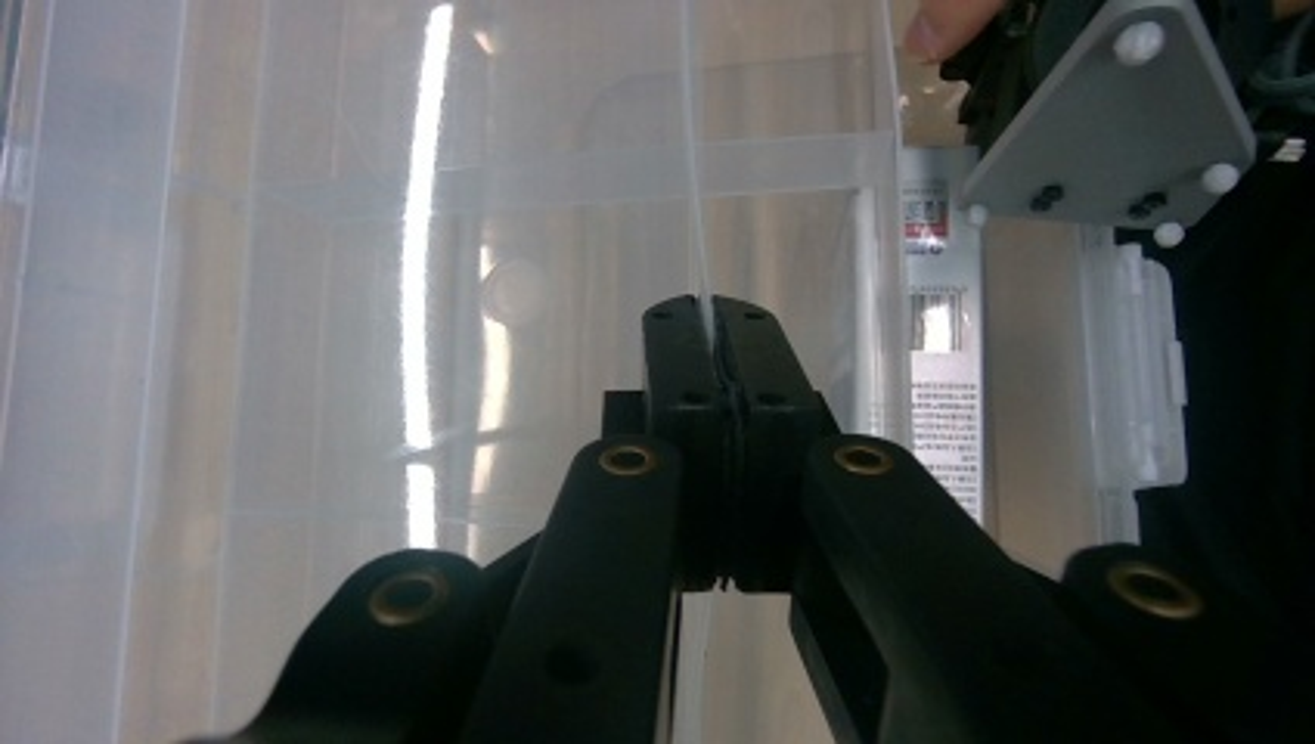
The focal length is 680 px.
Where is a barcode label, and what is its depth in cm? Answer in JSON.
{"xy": [938, 317], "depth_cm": 19.4}
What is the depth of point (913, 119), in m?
0.283
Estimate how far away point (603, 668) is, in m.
0.053
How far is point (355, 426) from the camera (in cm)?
23.5
